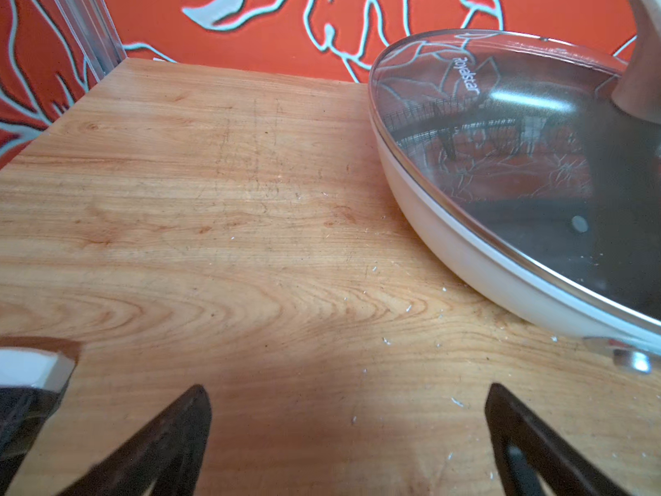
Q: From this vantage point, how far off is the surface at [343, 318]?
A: 18.1 centimeters.
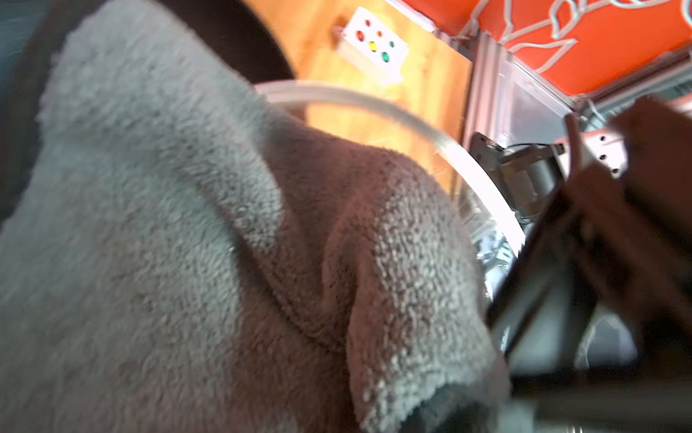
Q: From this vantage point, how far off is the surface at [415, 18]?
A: 53.8 centimeters.
